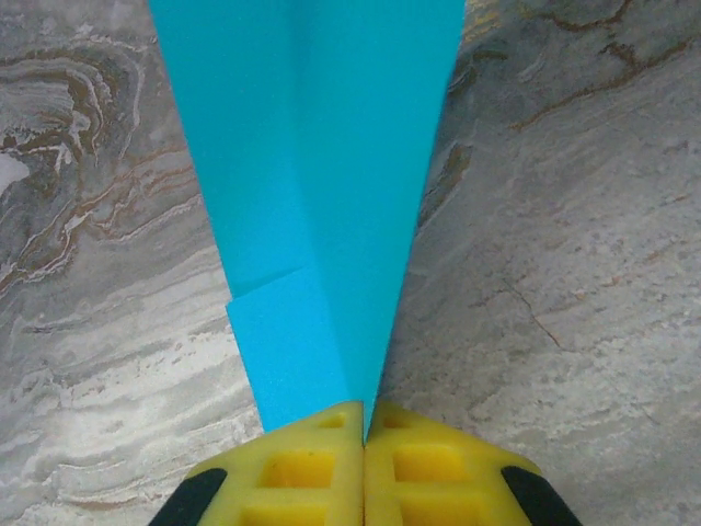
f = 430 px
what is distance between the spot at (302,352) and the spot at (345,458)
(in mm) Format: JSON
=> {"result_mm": 49}
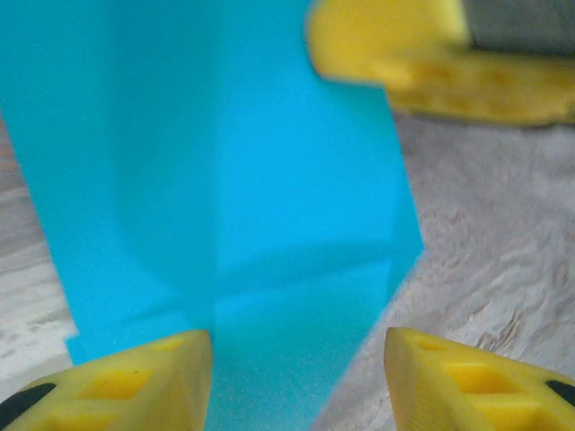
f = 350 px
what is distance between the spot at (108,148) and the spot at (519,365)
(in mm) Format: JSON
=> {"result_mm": 111}
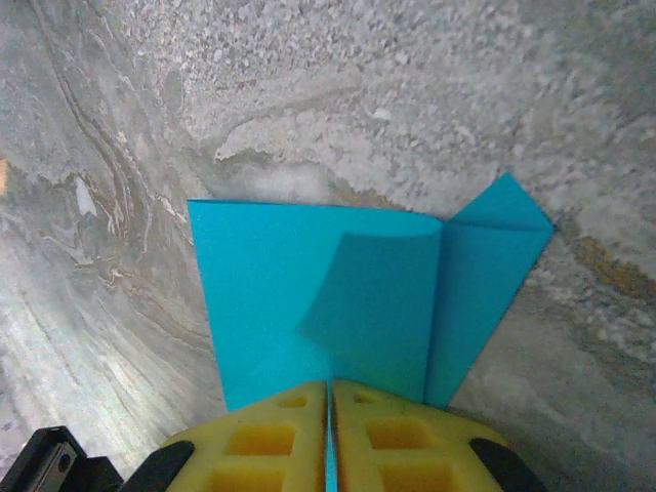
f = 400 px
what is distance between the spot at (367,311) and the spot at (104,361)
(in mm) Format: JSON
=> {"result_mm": 200}
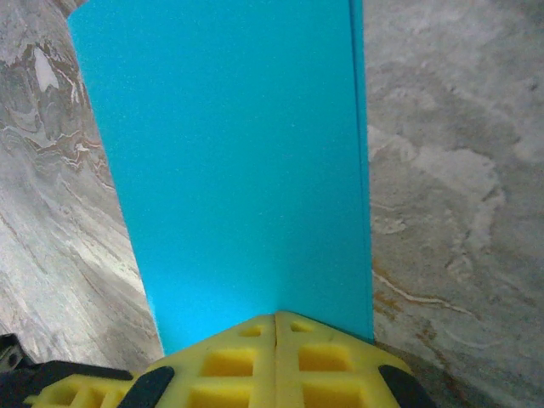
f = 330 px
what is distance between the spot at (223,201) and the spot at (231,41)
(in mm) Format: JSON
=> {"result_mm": 41}
